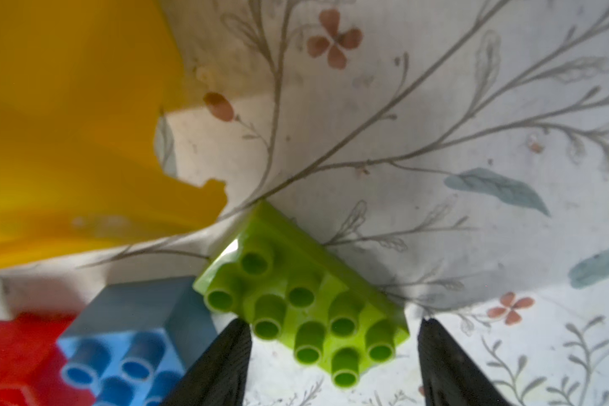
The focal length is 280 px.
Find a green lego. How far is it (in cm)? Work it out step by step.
Position in the image: (273, 278)
Opposite edges: (225, 245), (377, 364)
Size in the image = √((377 − 225)² + (364 − 245)²) = 193 px
Actual size ≈ 5.8 cm
Distance = focal length × actual size / size in the image = 280 × 5.8 / 193 = 8.4 cm
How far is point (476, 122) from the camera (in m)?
0.076
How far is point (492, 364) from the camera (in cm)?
11.3
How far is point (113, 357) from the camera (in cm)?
8.2
